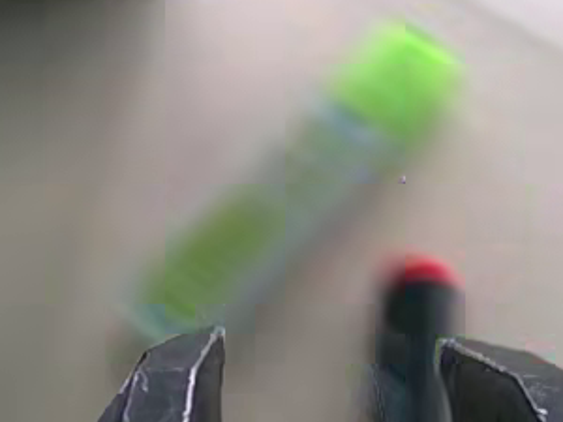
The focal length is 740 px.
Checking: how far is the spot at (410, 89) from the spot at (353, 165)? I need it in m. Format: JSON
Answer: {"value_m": 0.031}
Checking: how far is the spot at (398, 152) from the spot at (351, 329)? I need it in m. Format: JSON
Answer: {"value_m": 0.055}
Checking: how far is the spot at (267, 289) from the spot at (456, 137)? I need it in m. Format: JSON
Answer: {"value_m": 0.072}
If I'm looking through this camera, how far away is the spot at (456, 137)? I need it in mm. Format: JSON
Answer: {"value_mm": 211}
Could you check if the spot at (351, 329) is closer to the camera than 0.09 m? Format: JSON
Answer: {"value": false}
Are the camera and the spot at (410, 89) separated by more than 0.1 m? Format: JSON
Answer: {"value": true}
